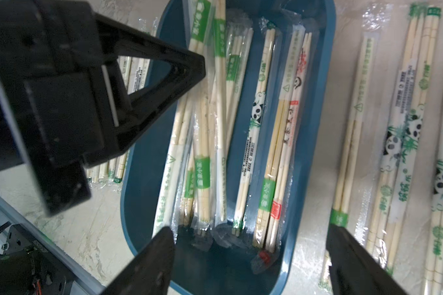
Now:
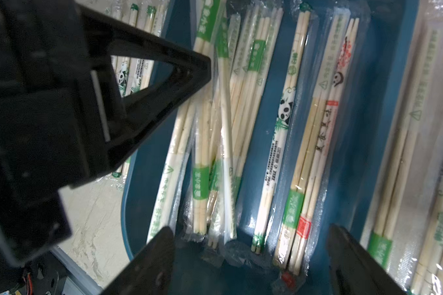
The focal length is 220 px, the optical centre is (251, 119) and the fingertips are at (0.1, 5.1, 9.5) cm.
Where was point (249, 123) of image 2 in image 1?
[228, 124]
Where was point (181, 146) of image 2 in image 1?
[182, 137]
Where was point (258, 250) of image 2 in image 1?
[238, 233]
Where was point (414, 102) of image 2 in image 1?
[357, 97]
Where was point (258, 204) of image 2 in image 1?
[237, 193]
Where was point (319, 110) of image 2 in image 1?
[285, 109]
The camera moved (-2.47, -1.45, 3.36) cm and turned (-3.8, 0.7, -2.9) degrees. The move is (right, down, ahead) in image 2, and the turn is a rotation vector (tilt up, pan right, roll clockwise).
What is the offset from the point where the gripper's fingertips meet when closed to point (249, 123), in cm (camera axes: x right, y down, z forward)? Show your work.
In image 1: (228, 124)
Lens distortion: small
Without the rotation = (228, 124) rotated by (3.8, -0.7, 2.9) degrees = (225, 108)
Parallax in x = 225 - 249 = -24 px
Pixels from centre = 225 - 251 = -26 px
Depth = (focal length * move right - pixels from centre * move ahead) / parallax = (220 * (-2.47) - (-26) * 3.36) / (-24) = (-543.4 - (-87.36)) / (-24) = -456.04 / (-24) = 19.0 cm
Right of the camera = (x - centre x) * depth / focal length = (249 - 251) * 19.0 / 220 = -0.2 cm
Down from the camera = (y - centre y) * depth / focal length = (123 - 119) * 19.0 / 220 = 0.3 cm
From the fingertips = (right, down, depth) - fingertips = (-0.2, 0.3, 19.0) - (0.1, 5.1, 9.5) = (-0.3, -4.8, 9.5) cm
If I closed now, would that point be between the fingertips? no
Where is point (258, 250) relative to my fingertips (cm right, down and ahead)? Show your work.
In image 1: (238, 233)
Lens distortion: small
Without the rotation = (238, 233) rotated by (3.8, -0.7, 2.9) degrees = (231, 214)
Parallax in y = 214 - 250 = -36 px
Pixels from centre = 214 - 119 = 95 px
Depth = (focal length * move down - pixels from centre * move ahead) / parallax = (220 * (-1.45) - 95 * 3.36) / (-36) = (-319 - 319.2) / (-36) = -638.2 / (-36) = 17.7 cm
Right of the camera ~ 0.6 cm
Down from the camera ~ 9.8 cm
From the fingertips = (right, down, depth) - fingertips = (0.6, 9.8, 17.7) - (0.1, 5.1, 9.5) = (0.5, 4.7, 8.2) cm
If I closed now, would that point be between the fingertips? no
